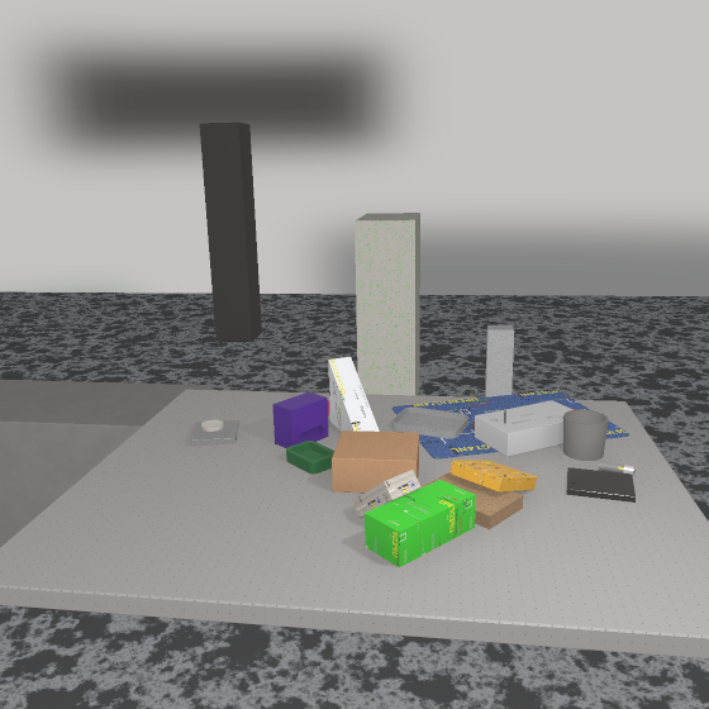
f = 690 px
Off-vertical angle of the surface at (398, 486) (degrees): 39
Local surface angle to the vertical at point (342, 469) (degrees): 0
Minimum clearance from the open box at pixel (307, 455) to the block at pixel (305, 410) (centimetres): 2
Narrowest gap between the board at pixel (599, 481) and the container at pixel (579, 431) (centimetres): 5
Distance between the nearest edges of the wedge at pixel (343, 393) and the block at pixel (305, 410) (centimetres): 3
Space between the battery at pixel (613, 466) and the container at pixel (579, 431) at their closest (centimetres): 3
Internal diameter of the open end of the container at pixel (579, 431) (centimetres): 6
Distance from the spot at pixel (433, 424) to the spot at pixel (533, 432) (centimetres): 20
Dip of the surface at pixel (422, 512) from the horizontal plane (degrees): 1
